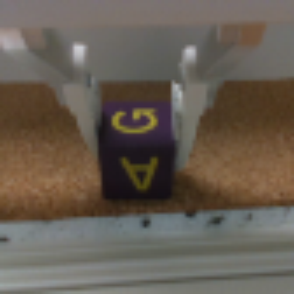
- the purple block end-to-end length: 0.047 metres
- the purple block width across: 0.033 metres
